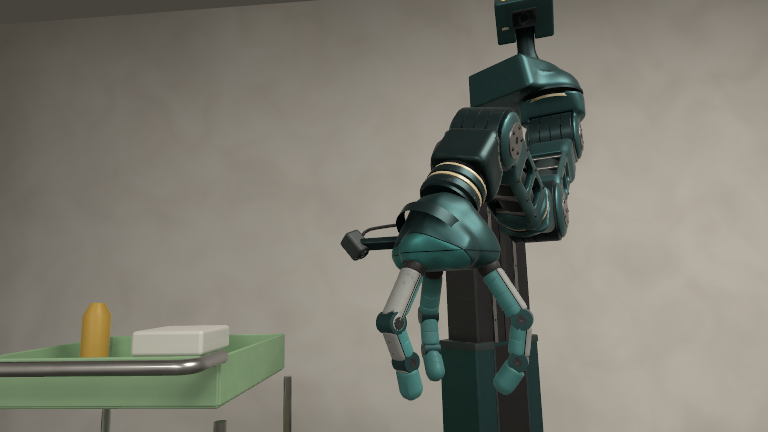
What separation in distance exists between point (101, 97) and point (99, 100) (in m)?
0.02

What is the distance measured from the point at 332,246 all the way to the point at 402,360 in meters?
2.35

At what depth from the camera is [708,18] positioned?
8.862 ft

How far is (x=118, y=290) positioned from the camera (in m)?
2.77

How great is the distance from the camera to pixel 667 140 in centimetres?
261.6

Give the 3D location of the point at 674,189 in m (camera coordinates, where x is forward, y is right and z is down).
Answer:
(2.573, 1.632, -0.149)

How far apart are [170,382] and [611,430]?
2361 millimetres

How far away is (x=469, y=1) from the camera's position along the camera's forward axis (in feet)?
9.34

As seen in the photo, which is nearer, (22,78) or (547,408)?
(547,408)

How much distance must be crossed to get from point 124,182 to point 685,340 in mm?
3380

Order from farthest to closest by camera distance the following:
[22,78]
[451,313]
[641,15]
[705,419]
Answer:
[22,78] > [641,15] > [705,419] > [451,313]

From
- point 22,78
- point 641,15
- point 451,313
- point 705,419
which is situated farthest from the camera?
point 22,78

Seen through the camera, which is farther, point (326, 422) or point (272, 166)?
point (272, 166)

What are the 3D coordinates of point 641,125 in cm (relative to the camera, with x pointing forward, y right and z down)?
(264.2, 148.5, -52.2)

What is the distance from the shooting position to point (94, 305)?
3.574 ft

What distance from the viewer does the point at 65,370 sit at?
77.9cm

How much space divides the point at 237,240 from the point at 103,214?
88.4 cm

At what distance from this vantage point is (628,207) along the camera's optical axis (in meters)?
2.58

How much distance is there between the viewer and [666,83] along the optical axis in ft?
8.74

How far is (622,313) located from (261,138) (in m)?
2.32

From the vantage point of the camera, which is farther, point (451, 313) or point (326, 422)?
point (326, 422)

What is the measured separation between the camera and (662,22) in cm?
272.1

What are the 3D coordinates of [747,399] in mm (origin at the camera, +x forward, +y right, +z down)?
(2383, 1892, 955)
